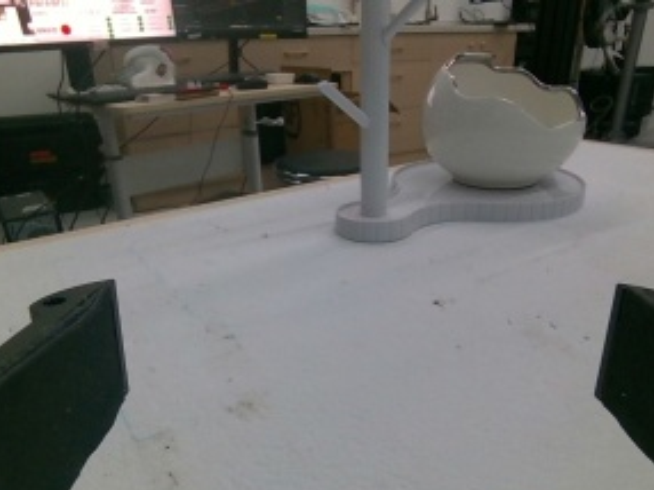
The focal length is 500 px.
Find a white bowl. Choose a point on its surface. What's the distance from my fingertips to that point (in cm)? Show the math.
Where the fingertips would meet: at (356, 302), depth ≈ 11.2 cm
White bowl: at (504, 122), depth ≈ 37.4 cm
Ahead = object depth − fingertip depth = 37.4 − 11.2 = 26.2 cm
Right of the fingertips ≈ 13.7 cm
Down from the fingertips ≈ -12.1 cm
Straight-line distance = √(ahead² + right² + down²) = √(26.2² + 13.7² + (-12.1)²) = 31.9 cm
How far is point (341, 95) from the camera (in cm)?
32.0
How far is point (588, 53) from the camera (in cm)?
335.0
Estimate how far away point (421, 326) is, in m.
0.25
